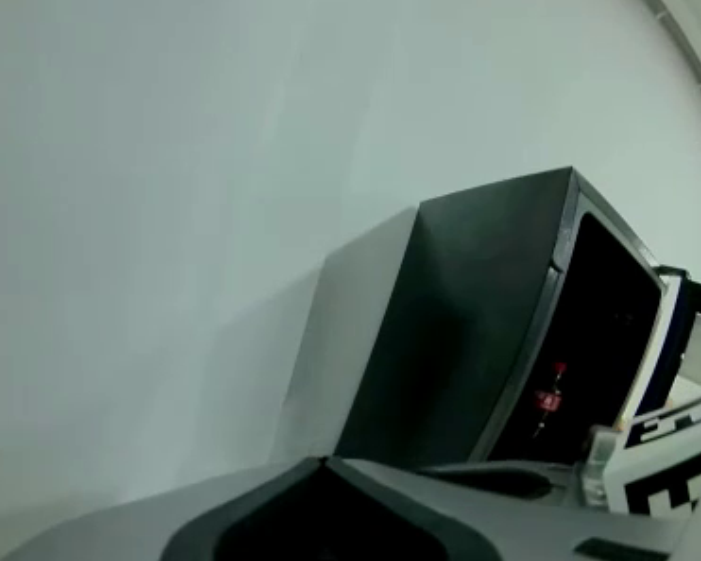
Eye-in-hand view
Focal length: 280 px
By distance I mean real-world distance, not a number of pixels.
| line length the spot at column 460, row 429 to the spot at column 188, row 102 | 57.8 cm |
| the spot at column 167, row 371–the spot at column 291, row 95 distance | 51.7 cm |
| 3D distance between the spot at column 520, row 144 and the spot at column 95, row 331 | 96.8 cm |
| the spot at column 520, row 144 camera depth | 65.9 cm |
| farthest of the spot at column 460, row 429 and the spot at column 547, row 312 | the spot at column 460, row 429 |
